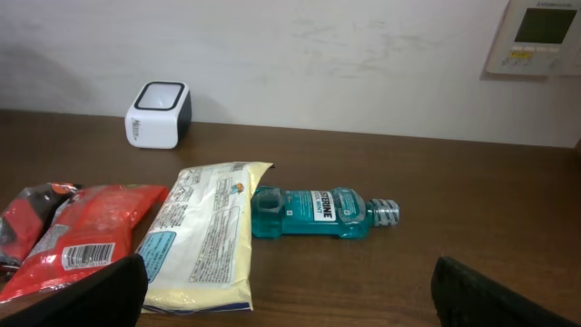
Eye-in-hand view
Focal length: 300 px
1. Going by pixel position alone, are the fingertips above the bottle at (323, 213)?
No.
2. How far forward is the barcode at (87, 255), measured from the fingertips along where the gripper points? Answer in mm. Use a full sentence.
The remaining forward travel before the fingers are even with the barcode at (87, 255) is 133 mm.
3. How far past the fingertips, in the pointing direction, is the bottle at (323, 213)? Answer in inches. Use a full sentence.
Along the tool axis, the bottle at (323, 213) sits beyond the tool tip by 8 in.
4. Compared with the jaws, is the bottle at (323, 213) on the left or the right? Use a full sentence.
With the gripper as reference, the bottle at (323, 213) sits to the right.
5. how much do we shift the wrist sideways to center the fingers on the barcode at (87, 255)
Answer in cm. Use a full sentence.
The lateral move that lines the hand up with the barcode at (87, 255) is 18 cm to the left.
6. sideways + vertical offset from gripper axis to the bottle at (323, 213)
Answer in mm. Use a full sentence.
The alignment correction needed for the bottle at (323, 213) in the gripper's own frame is 39 mm to the right and 119 mm down.
